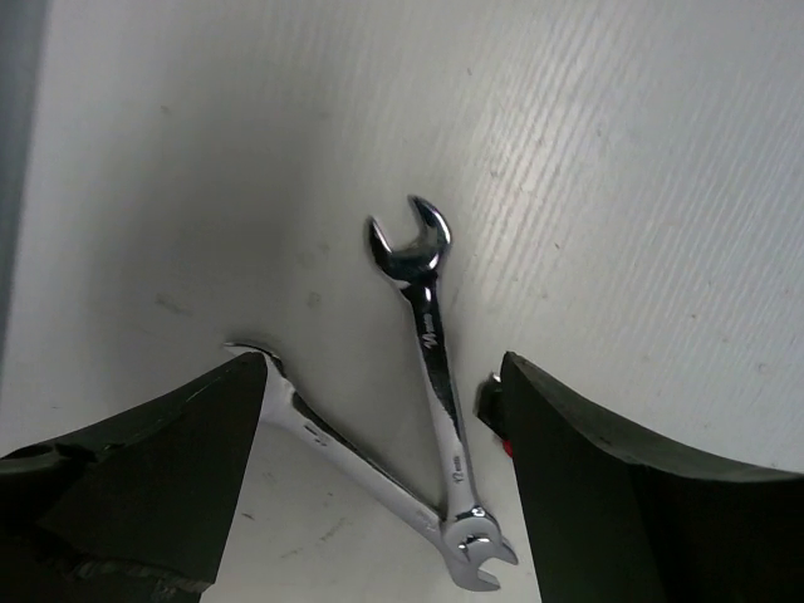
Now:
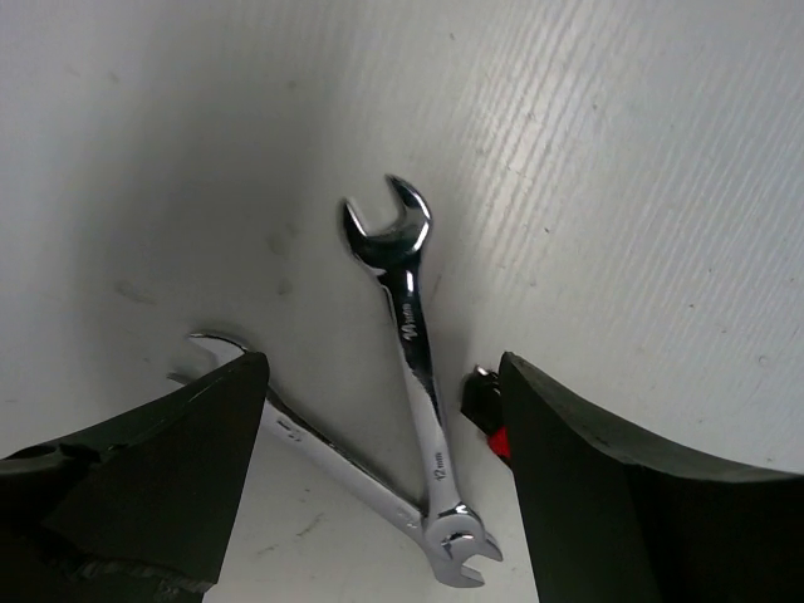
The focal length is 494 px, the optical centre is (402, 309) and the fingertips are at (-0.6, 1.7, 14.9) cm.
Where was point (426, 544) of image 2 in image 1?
[444, 547]
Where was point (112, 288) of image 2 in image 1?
[150, 299]
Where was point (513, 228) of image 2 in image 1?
[525, 243]
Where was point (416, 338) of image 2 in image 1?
[436, 346]
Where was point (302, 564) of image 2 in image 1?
[324, 568]
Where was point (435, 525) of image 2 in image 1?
[453, 528]
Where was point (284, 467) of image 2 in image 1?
[309, 472]
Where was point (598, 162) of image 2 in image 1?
[603, 183]
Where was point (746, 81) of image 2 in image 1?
[737, 109]
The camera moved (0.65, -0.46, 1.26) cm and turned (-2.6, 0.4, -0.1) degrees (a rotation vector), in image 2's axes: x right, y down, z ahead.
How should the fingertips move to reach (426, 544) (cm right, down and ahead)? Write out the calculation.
In image 1: (444, 547)
Lens distortion: small
Without the rotation = (444, 547) rotated by (2.6, -0.4, 0.1) degrees = (439, 520)
Parallax in y = 520 - 544 = -24 px
Pixels from centre = 520 - 309 = 211 px
Depth = (focal length * move down - pixels from centre * move ahead) / parallax = (494 * (-0.46) - 211 * 1.26) / (-24) = (-227.24 - 265.86) / (-24) = -493.1 / (-24) = 20.5 cm
Right of the camera = (x - centre x) * depth / focal length = (426 - 402) * 20.5 / 494 = 1.0 cm
Down from the camera = (y - centre y) * depth / focal length = (544 - 309) * 20.5 / 494 = 9.8 cm
From the fingertips = (right, down, depth) - fingertips = (1.0, 9.8, 20.5) - (-0.6, 1.7, 14.9) = (1.6, 8.1, 5.6) cm
Is that point where the fingertips would close? no
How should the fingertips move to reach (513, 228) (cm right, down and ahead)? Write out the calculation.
In image 1: (525, 243)
Lens distortion: small
Without the rotation = (525, 243) rotated by (2.6, -0.4, 0.1) degrees = (522, 220)
Parallax in x = 522 - 513 = 9 px, too small to triangulate
Estimated depth: about 16.7 cm
Right of the camera = (x - centre x) * depth / focal length = (513 - 402) * 16.7 / 494 = 3.8 cm
Down from the camera = (y - centre y) * depth / focal length = (228 - 309) * 16.7 / 494 = -2.7 cm
From the fingertips = (right, down, depth) - fingertips = (3.8, -2.7, 16.7) - (-0.6, 1.7, 14.9) = (4.4, -4.4, 1.8) cm
Is that point where the fingertips would close? no
